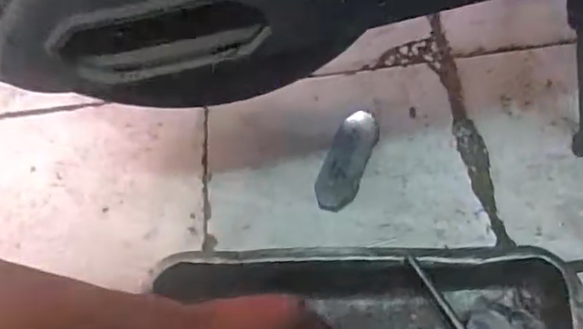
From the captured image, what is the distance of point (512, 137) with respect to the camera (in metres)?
0.66

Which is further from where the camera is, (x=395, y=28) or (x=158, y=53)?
(x=395, y=28)

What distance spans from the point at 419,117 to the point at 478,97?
7.8cm

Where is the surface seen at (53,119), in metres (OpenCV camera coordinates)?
(-0.289, -0.055, 0.753)

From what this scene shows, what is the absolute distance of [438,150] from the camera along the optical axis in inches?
25.94

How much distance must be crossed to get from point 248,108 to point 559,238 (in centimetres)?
38.4

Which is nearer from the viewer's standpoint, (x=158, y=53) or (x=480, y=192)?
(x=158, y=53)

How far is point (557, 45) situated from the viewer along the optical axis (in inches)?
28.50

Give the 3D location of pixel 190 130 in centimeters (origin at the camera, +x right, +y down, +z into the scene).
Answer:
(-11.8, -4.0, 71.3)

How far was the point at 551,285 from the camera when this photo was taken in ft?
1.76

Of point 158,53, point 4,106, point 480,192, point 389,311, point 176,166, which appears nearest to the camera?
point 158,53

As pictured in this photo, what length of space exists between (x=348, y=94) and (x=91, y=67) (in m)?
0.38

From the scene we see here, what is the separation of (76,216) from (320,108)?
29.9 cm

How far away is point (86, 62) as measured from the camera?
0.40 meters

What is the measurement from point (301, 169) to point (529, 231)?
0.825 feet

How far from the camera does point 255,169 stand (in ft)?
2.22

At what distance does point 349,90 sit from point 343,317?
292mm

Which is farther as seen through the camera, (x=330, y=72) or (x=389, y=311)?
(x=330, y=72)

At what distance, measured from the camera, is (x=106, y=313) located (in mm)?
386

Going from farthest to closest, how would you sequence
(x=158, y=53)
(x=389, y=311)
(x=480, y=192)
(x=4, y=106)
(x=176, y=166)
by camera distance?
(x=4, y=106) → (x=176, y=166) → (x=480, y=192) → (x=389, y=311) → (x=158, y=53)

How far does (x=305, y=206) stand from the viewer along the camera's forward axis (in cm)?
63.7

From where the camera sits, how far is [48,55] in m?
0.39

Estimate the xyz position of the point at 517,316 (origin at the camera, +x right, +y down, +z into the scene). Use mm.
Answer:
(209, 141, 532)
